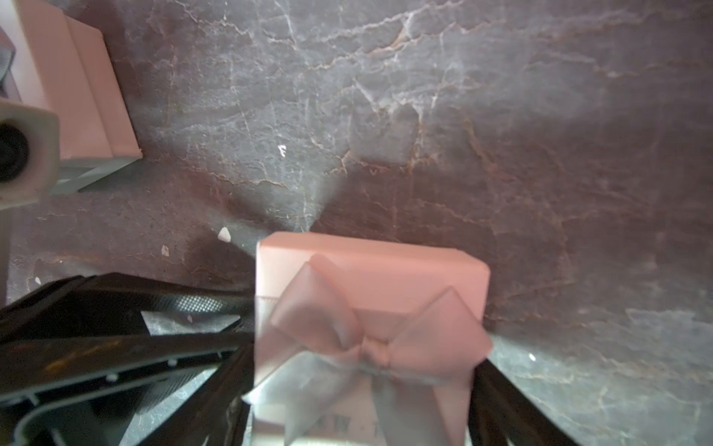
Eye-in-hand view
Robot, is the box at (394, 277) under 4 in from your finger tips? Yes.
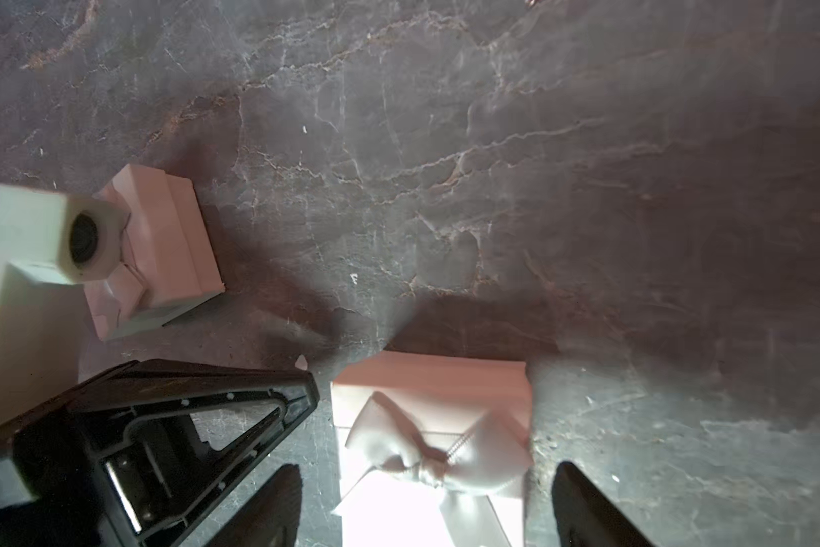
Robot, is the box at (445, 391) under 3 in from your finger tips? Yes.
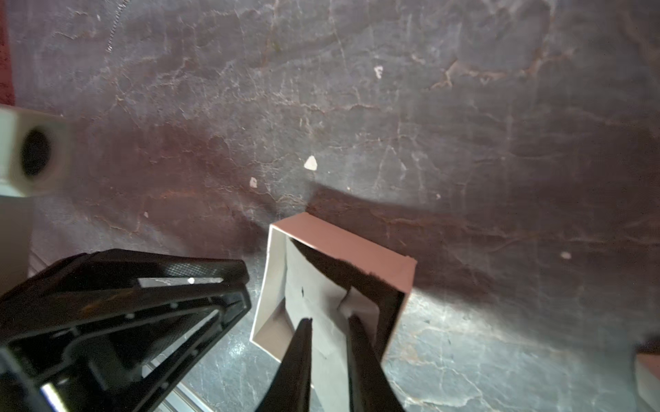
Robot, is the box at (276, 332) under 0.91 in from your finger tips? No.
